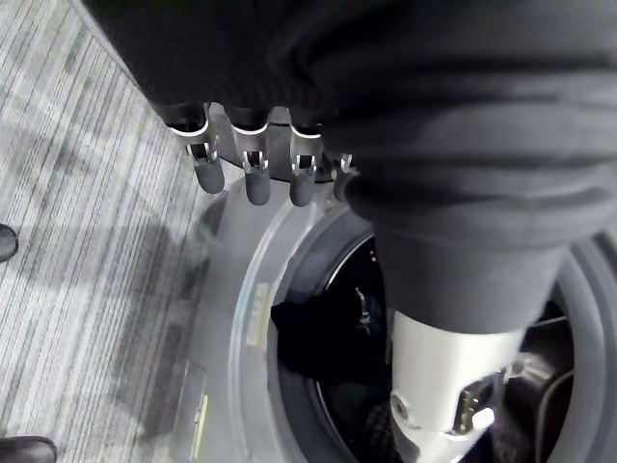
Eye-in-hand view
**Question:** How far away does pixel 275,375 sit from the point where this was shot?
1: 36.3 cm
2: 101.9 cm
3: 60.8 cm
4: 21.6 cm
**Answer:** 1

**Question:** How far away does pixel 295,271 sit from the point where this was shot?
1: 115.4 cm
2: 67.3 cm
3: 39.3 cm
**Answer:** 3

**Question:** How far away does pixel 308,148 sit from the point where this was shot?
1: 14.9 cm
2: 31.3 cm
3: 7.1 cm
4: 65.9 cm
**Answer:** 1

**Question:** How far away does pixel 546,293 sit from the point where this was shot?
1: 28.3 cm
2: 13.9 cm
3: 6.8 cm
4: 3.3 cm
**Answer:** 3

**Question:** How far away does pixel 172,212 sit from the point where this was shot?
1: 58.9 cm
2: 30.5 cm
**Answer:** 1

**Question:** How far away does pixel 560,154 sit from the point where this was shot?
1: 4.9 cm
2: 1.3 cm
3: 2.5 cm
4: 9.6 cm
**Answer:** 1

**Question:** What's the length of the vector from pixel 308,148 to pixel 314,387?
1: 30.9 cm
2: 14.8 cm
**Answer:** 1

